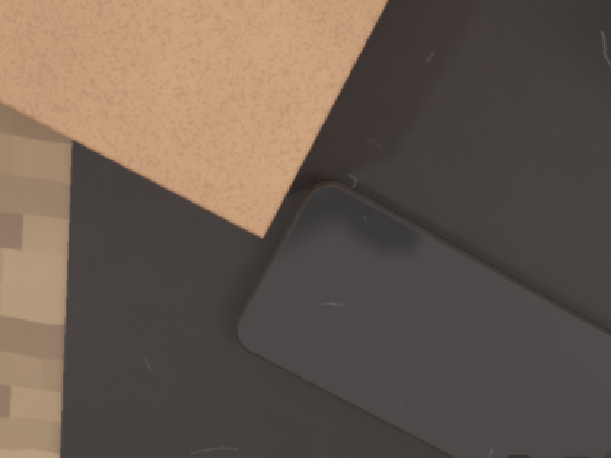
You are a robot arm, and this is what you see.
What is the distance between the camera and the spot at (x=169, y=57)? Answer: About 14.4 cm from the camera.
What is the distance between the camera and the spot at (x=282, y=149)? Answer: About 14.7 cm from the camera.
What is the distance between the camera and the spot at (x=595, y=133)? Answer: About 21.6 cm from the camera.
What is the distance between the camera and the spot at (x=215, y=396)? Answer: About 24.0 cm from the camera.
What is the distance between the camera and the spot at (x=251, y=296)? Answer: About 22.4 cm from the camera.
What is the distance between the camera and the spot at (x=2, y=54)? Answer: About 14.5 cm from the camera.
